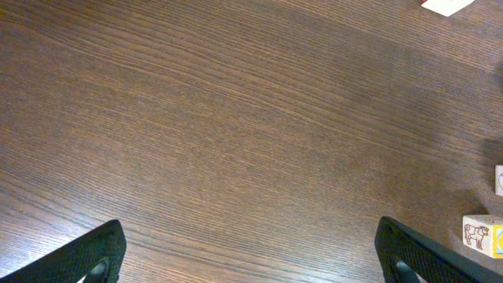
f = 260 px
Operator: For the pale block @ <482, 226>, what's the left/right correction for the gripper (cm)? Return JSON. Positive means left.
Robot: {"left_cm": -21.7}
